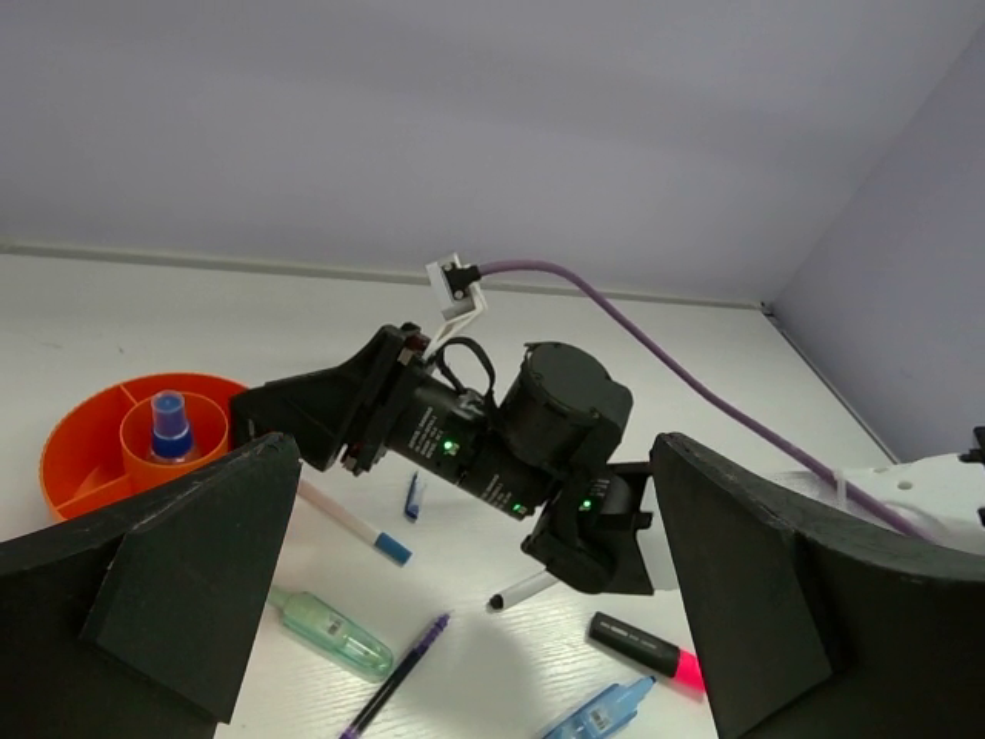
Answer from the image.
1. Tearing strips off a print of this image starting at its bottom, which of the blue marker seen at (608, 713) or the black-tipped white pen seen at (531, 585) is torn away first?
the blue marker
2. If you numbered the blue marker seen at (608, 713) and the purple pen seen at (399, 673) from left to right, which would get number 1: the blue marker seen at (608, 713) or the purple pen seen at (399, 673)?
the purple pen
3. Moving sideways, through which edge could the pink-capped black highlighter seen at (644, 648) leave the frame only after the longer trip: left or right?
left
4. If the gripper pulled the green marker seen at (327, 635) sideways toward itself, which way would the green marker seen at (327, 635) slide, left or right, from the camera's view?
right
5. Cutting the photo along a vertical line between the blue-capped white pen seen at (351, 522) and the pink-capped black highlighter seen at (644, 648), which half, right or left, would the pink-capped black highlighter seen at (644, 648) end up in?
right
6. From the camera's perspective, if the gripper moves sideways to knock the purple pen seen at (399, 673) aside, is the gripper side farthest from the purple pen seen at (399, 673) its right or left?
right
